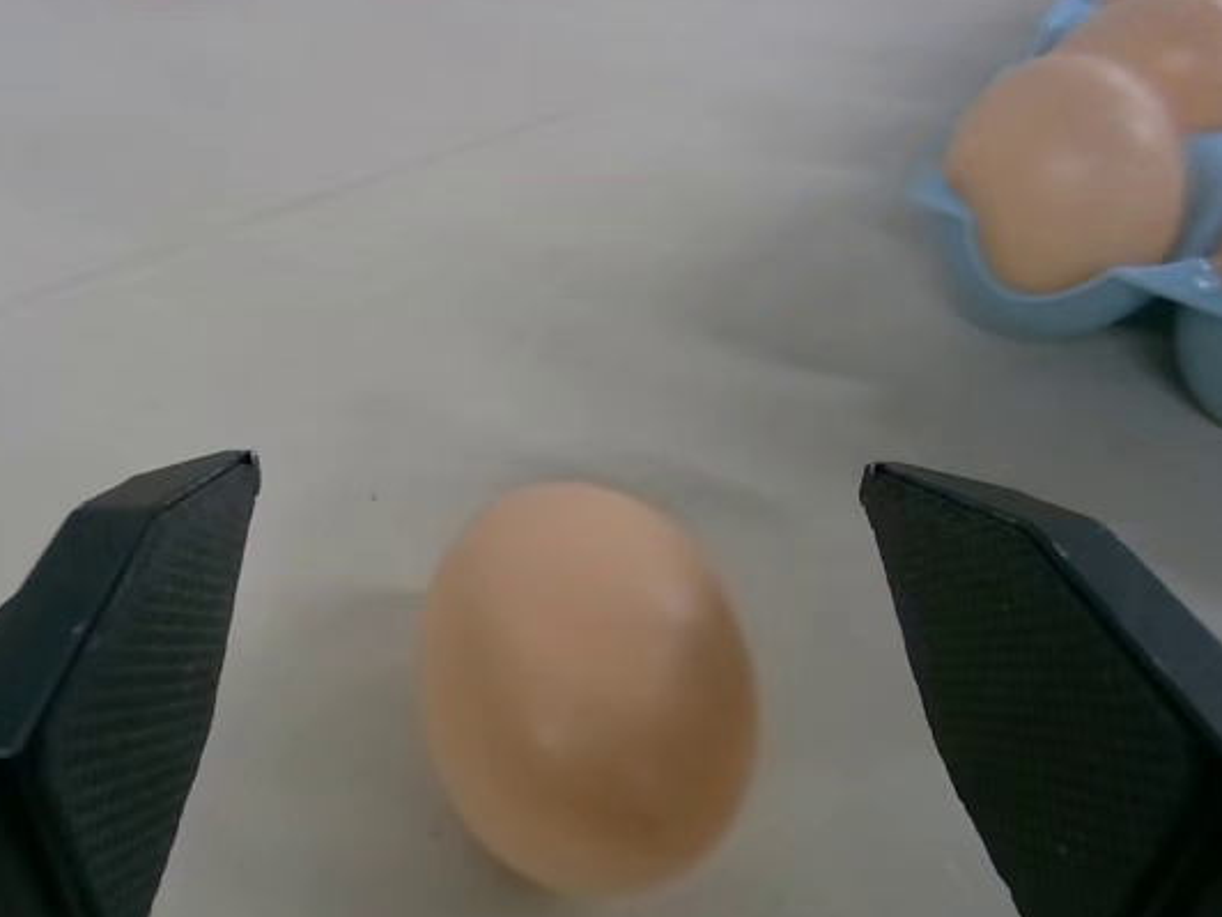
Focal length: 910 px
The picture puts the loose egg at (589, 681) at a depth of 9.3 cm.
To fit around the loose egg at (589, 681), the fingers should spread 3.7 cm.
